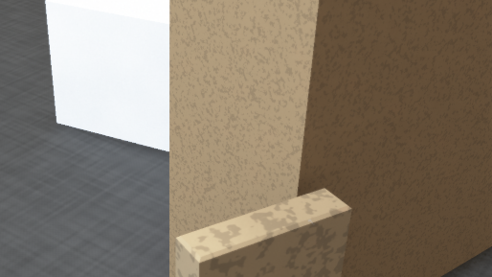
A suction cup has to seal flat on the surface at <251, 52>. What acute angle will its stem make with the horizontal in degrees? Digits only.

0

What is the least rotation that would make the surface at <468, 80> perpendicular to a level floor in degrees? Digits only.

0

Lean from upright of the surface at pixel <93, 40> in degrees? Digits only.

0

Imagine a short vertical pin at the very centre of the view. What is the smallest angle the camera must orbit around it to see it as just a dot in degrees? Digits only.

61

